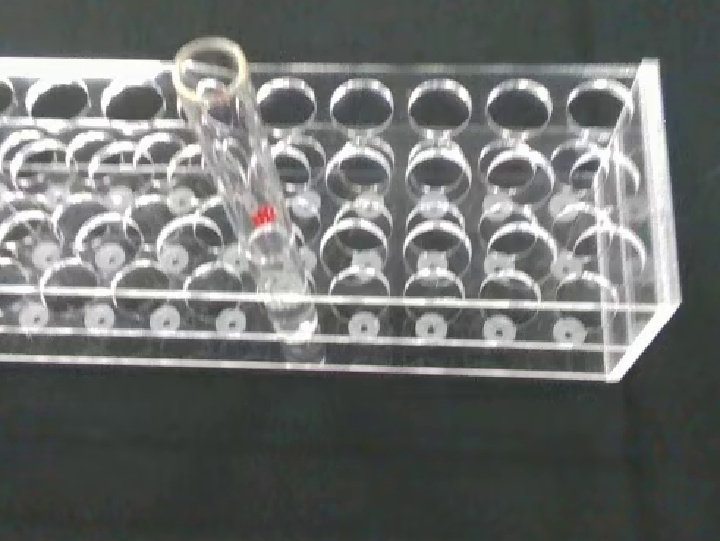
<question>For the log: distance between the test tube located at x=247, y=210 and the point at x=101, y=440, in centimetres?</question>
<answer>12.5 cm</answer>
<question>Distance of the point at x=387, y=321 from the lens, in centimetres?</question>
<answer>About 31.7 cm.</answer>
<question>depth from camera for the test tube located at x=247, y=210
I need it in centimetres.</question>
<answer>23.1 cm.</answer>
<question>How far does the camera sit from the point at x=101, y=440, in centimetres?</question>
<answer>Its depth is about 31.1 cm.</answer>
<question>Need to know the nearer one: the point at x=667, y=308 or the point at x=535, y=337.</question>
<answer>The point at x=667, y=308 is in front.</answer>
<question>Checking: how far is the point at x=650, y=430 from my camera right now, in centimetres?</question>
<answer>Somewhere near 30.6 cm.</answer>
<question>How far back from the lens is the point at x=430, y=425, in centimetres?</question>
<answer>It's about 30.9 cm away.</answer>
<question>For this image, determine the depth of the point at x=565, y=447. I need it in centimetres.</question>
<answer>That's 30.5 cm.</answer>
